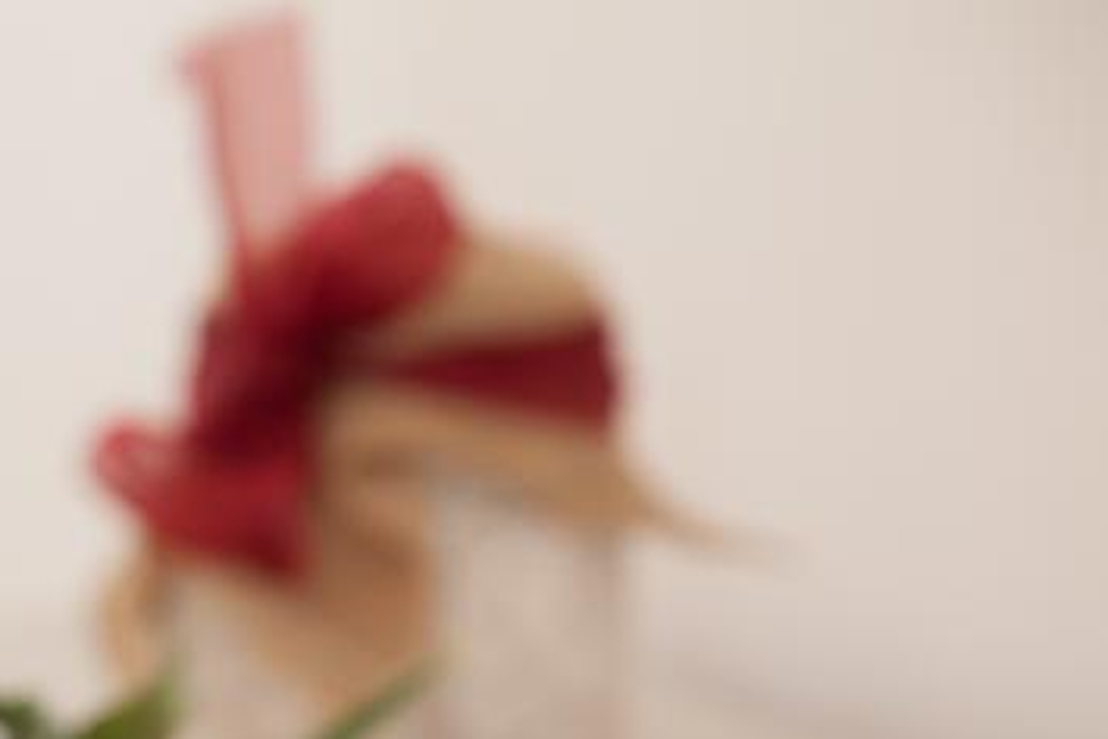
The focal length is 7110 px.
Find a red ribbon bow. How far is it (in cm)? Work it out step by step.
Location: (308, 358)
Edge pixels: (123, 499), (602, 324)
Span in pixels = √((602 - 123)² + (499 - 324)²) = 510 px
Actual span ≈ 10.1 cm
Distance = focal length · actual span / span in pixels = 7110 · 10.1 / 510 = 140.8 cm
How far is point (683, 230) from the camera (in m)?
1.613
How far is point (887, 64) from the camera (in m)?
1.523
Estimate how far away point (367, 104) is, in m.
1.756
